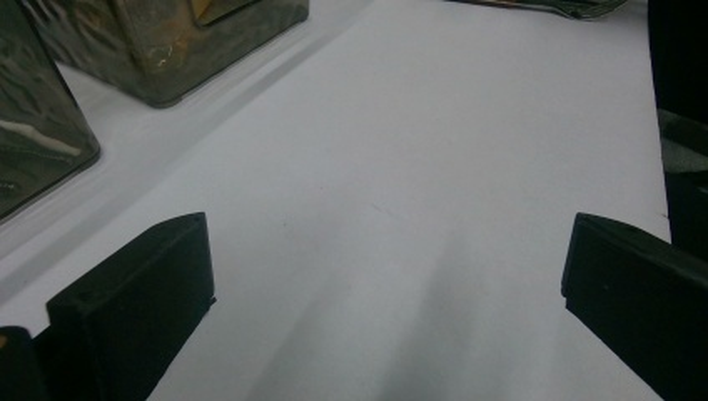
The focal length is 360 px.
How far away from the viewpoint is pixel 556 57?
288mm

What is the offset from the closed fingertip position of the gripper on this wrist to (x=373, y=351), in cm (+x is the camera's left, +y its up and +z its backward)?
(0.3, -4.6, -1.6)

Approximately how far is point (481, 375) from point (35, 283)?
0.165 metres

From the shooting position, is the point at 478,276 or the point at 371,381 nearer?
the point at 371,381

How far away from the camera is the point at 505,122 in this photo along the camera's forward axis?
0.225 m

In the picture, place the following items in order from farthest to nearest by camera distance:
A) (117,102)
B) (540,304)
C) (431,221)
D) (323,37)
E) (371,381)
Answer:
(323,37)
(117,102)
(431,221)
(540,304)
(371,381)

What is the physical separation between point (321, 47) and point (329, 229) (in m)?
0.156

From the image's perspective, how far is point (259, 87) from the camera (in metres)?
0.220

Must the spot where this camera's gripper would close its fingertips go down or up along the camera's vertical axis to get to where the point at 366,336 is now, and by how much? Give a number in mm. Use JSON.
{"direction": "down", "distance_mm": 42}

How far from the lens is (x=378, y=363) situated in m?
0.127

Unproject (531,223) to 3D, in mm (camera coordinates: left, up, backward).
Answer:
(-86, -11, -176)

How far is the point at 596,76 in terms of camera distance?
27.6 cm

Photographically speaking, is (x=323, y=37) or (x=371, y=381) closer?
(x=371, y=381)

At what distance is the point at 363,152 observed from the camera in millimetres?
194

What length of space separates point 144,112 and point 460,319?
0.617 ft

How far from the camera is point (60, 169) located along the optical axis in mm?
155

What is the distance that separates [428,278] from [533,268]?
0.049 m

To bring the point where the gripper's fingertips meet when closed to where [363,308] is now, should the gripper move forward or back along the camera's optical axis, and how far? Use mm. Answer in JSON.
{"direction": "forward", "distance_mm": 26}

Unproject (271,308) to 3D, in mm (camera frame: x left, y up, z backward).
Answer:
(31, -40, -135)

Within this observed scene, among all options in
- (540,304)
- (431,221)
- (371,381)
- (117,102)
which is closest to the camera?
(371,381)

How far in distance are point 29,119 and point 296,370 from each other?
13.5 cm

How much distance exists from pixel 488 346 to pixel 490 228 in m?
0.057

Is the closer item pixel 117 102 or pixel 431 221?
pixel 431 221

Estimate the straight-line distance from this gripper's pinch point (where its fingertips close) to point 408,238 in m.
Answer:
0.052

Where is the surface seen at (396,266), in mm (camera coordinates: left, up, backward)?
(-18, -28, -153)

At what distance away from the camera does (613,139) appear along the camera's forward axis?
0.227 meters

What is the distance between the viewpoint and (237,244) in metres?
0.151
